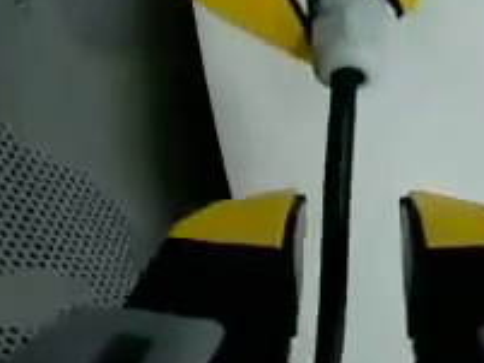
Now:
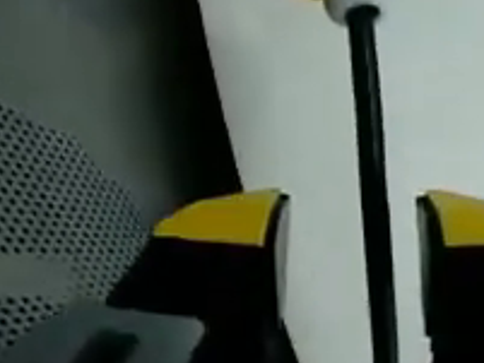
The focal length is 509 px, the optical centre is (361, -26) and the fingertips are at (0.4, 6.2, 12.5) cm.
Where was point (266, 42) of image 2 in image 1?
[261, 84]
